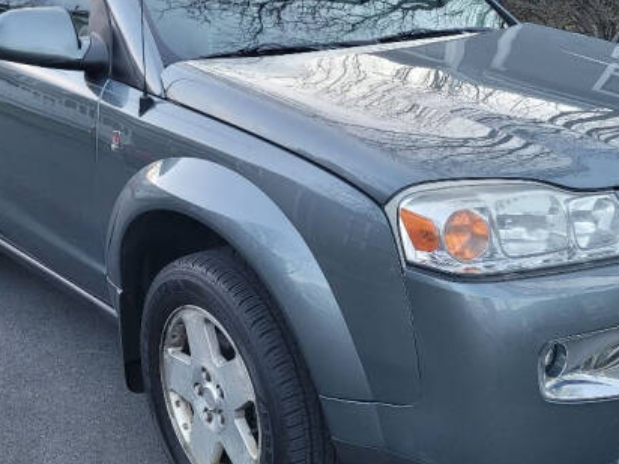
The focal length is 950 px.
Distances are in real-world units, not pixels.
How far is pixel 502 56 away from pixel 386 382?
132cm

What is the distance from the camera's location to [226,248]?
107 inches

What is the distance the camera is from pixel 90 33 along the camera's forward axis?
10.2ft

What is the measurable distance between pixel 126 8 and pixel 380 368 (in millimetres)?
1479

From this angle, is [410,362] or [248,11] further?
[248,11]

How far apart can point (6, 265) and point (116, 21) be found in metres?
2.47

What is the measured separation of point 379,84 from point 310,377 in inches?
33.7

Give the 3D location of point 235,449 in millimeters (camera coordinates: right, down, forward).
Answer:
(-209, 614, 2728)

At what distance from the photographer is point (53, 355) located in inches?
160

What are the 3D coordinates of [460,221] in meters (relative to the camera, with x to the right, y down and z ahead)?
(0.34, -0.02, 2.14)

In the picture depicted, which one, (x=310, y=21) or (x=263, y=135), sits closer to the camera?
(x=263, y=135)

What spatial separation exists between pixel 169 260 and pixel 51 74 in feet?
2.66

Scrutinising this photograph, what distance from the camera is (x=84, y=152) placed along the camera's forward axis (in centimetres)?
316

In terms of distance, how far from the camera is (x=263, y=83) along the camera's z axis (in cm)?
269

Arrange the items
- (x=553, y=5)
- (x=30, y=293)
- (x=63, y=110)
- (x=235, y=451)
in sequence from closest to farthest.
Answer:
(x=235, y=451) < (x=63, y=110) < (x=30, y=293) < (x=553, y=5)

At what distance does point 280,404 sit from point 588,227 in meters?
0.88

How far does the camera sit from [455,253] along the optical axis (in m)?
2.13

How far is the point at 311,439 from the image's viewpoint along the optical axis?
2476 mm

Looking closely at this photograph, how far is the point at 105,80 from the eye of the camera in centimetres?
305

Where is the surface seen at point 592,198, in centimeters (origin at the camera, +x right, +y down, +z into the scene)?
(66, -8, 221)

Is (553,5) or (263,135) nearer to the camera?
(263,135)

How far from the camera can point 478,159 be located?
2.22m

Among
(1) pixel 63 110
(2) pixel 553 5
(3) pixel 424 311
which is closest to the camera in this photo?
(3) pixel 424 311
